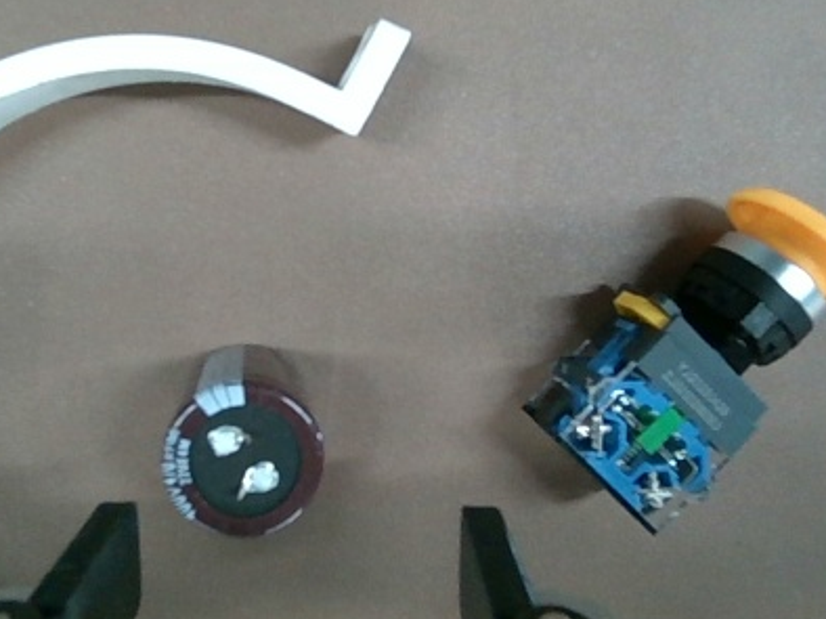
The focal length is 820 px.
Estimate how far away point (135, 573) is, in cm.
15.6
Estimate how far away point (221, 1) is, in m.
0.191
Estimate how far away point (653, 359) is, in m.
0.177
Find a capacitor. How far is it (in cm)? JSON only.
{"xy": [242, 464], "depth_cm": 15.1}
